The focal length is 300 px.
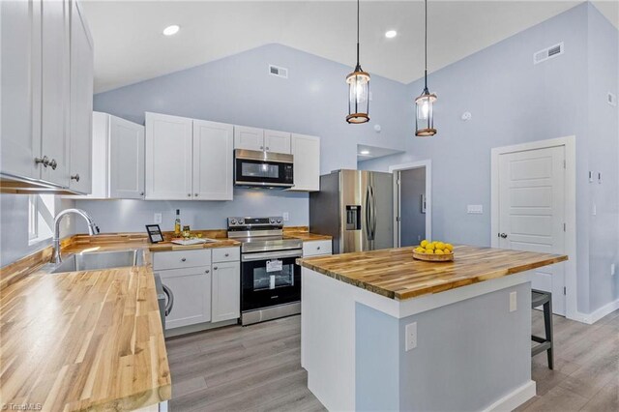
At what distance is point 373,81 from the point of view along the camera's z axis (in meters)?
5.23

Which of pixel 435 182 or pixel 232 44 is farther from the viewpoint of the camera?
pixel 435 182

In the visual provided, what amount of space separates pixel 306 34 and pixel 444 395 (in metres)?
4.23

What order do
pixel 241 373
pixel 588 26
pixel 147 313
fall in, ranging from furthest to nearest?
pixel 588 26 > pixel 241 373 > pixel 147 313

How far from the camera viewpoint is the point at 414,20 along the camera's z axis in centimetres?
374

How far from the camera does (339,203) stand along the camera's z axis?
4008 millimetres

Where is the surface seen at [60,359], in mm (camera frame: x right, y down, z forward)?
(-669, 412, 800)

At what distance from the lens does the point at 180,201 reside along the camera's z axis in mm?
3625

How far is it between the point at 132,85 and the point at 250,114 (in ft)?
4.68

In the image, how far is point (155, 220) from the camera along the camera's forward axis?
349cm

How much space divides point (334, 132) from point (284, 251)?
2.22 metres

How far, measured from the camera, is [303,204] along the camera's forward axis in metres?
4.52

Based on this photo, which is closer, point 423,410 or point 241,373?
point 423,410

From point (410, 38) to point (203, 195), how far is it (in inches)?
138

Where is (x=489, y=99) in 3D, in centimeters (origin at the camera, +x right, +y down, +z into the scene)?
(262, -155, 432)

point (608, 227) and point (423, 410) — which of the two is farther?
point (608, 227)

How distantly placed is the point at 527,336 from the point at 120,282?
8.77 ft

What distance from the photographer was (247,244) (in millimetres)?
3369

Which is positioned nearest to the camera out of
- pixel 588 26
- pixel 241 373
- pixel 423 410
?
pixel 423 410

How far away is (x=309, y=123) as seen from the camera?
461 centimetres

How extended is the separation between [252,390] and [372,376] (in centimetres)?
106

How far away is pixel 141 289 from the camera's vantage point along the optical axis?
4.75 ft

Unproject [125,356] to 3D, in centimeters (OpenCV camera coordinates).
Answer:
(-51, 41, 82)
